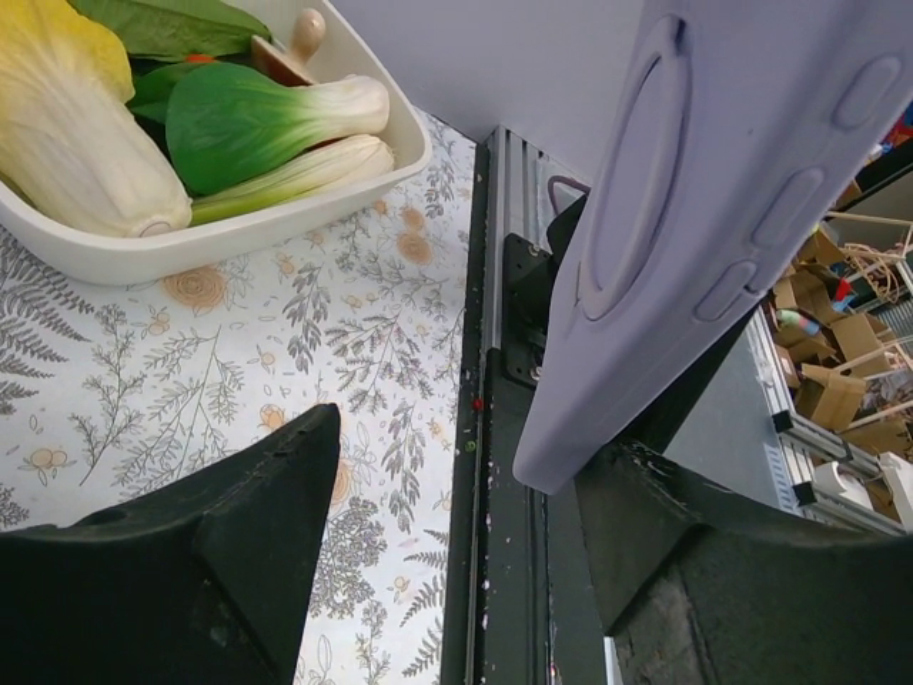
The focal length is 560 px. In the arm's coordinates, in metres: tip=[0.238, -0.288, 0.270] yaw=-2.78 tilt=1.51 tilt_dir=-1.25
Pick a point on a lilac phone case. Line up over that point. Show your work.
Lilac phone case: at (756, 106)
Spot straight below the gripper: (226, 597)
Gap right in the image ≈ -0.017 m (measured in the arm's xy plane; from this camera angle, the point appears right of the landing spot)
Gap up in the image ≈ -0.009 m (measured in the arm's xy plane; from this camera angle, the point appears above the landing spot)
Image right, in the arm's axes = (cos(yaw), sin(yaw)) = (cos(-2.78), sin(-2.78)) = (-0.935, -0.354)
Image up, in the arm's axes = (-sin(yaw), cos(yaw)) = (0.354, -0.935)
Move = gap right · image right + gap up · image up = -0.017 · (-0.935, -0.354) + (-0.009) · (0.354, -0.935) = (0.013, 0.014) m
Goal = tip + move = (0.238, -0.288) + (0.013, 0.014) = (0.251, -0.274) m
Length of the move = √(0.013² + 0.014²) = 0.019 m
Lined up before the move (within 0.02 m)? 0.019 < 0.02, so yes
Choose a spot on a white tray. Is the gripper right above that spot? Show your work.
White tray: at (90, 257)
Spot straight below the gripper: (226, 597)
Gap right in the image ≈ -0.128 m
Gap up in the image ≈ 0.152 m
Image right, in the arm's axes = (cos(yaw), sin(yaw)) = (cos(-2.78), sin(-2.78)) = (-0.935, -0.354)
Image up, in the arm's axes = (-sin(yaw), cos(yaw)) = (0.354, -0.935)
Move = gap right · image right + gap up · image up = -0.128 · (-0.935, -0.354) + 0.152 · (0.354, -0.935) = (0.173, -0.097) m
Goal = tip + move = (0.238, -0.288) + (0.173, -0.097) = (0.411, -0.385) m
Length of the move = √(0.173² + (-0.097)²) = 0.198 m
Lined up (within 0.02 m)? 0.198 ≥ 0.02, so no
